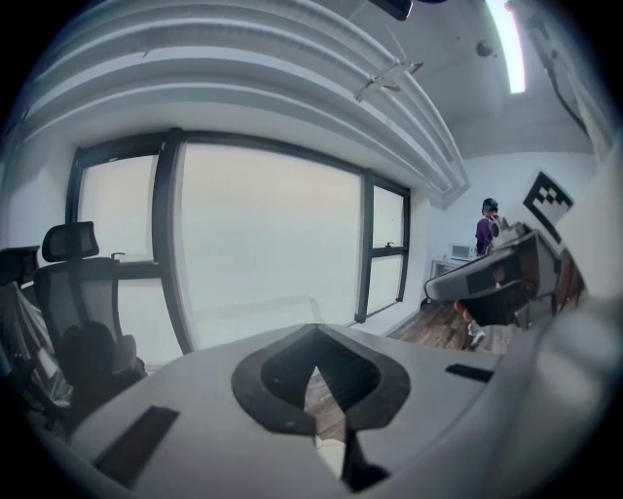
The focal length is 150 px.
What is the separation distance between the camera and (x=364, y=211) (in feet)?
4.818

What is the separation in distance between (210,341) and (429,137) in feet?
8.540

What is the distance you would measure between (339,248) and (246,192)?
36.86 inches

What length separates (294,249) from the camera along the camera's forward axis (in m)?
1.181

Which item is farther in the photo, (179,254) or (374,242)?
(374,242)

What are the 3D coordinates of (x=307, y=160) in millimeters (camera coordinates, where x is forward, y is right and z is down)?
(1152, -45, -768)

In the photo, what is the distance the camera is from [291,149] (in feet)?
3.378

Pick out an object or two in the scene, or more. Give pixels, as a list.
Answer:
- strip light [508, 44]

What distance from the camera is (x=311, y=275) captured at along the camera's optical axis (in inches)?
50.26

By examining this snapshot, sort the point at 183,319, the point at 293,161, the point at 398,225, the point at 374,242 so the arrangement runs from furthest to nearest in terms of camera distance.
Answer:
the point at 398,225
the point at 374,242
the point at 293,161
the point at 183,319

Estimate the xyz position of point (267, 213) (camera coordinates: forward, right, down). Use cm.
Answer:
(104.8, -33.5, -26.4)

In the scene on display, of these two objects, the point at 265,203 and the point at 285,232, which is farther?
the point at 285,232

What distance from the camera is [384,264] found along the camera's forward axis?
1.781m

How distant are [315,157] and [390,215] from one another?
120.4 centimetres

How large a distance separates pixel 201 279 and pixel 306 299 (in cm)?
86.0

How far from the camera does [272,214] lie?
1.067m

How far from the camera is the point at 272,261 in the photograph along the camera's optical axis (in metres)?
1.103

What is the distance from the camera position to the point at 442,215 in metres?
2.161
